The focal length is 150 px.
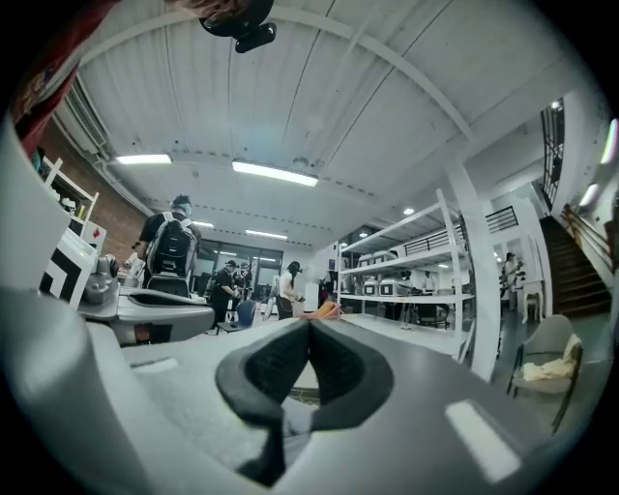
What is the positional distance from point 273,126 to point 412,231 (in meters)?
2.176

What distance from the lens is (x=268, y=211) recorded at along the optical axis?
337.1 centimetres

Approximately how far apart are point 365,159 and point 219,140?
209.0 cm

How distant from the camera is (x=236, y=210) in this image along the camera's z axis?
3.356 m

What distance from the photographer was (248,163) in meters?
1.636

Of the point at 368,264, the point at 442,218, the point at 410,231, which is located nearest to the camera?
the point at 442,218

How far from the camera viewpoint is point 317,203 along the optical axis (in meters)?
2.965

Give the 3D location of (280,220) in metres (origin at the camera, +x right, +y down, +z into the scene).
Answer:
(-0.781, -0.723, 3.799)

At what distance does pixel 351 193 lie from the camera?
2.492m

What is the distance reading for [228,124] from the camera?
1349 mm

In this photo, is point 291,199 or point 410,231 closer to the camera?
point 410,231

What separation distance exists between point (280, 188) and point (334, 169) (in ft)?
3.366

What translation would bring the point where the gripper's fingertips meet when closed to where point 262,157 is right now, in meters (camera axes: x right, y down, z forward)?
(-0.700, -1.404, 1.793)

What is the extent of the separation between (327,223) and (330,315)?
2.318 metres

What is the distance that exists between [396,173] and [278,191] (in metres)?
2.105

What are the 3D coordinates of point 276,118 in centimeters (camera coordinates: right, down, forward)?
(-39.7, -151.1, 134.1)

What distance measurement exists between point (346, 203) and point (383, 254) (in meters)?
1.427

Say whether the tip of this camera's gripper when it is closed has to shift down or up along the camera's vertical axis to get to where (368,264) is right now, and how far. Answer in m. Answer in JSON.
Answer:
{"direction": "down", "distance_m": 0.205}

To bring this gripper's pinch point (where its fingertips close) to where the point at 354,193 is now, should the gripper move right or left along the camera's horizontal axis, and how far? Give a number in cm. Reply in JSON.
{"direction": "right", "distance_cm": 81.5}

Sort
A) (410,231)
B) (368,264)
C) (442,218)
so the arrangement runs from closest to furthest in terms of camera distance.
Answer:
(442,218)
(410,231)
(368,264)

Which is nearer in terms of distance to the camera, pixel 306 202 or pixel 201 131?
pixel 201 131

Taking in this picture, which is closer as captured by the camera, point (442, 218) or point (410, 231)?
point (442, 218)

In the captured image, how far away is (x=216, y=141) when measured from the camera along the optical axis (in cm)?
156.4

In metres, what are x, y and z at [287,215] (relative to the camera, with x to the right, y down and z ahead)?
(-0.552, -0.807, 3.492)

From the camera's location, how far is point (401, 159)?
1.700 metres

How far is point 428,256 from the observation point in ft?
3.890

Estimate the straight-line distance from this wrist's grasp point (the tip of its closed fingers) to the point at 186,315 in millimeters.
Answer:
105
